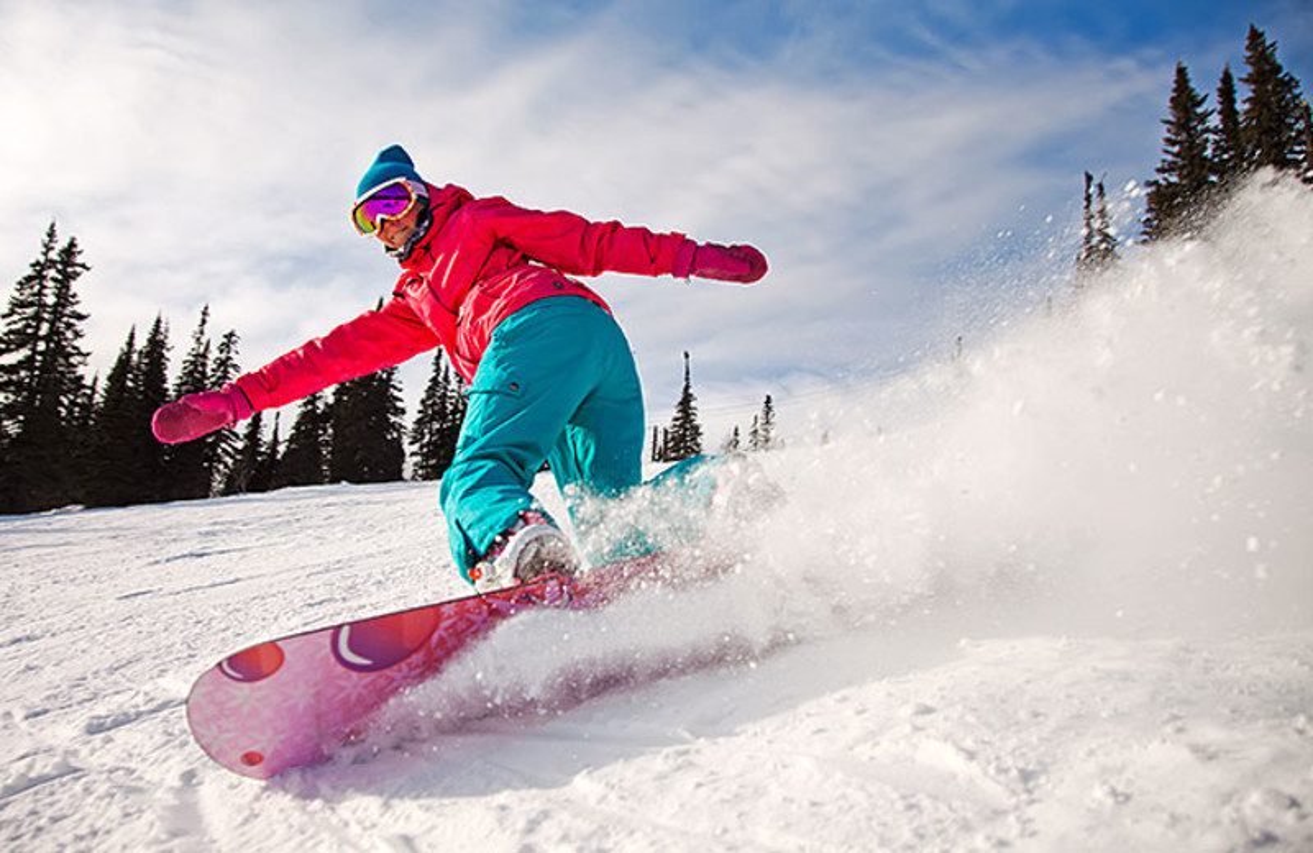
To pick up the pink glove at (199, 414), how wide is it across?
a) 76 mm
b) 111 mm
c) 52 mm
b
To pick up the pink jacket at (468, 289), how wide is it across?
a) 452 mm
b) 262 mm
a
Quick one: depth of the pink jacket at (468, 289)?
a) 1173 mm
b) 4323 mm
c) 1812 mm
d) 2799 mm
c
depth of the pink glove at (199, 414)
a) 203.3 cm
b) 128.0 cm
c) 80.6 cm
a
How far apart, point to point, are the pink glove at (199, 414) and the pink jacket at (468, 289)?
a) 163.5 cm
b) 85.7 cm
b
